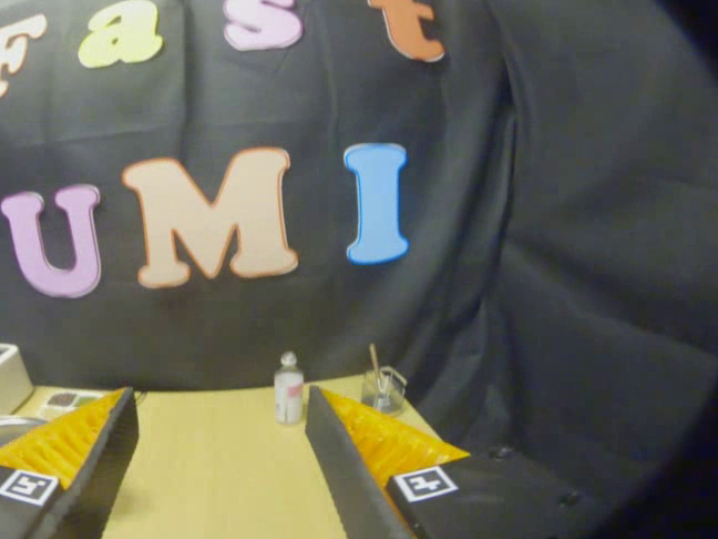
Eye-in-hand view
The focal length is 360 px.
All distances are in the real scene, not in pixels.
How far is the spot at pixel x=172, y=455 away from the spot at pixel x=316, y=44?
1104 mm.

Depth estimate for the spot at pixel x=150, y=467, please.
461 mm.

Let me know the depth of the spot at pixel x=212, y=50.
657 mm.

